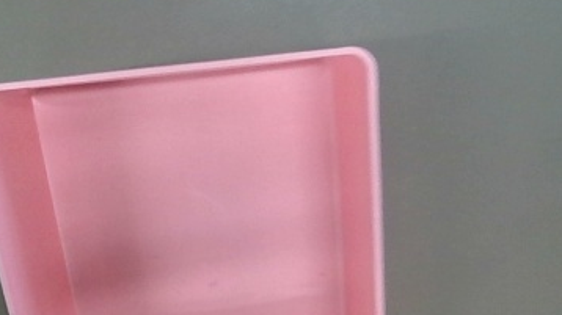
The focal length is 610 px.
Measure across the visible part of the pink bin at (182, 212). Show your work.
True span ≈ 24.4 cm
Opposite edges: (8, 308), (381, 269)
Apparent span = √((381 - 8)² + (308 - 269)²) = 375 px
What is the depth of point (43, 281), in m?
0.44
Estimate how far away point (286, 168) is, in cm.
46.3
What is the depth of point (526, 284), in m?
0.50
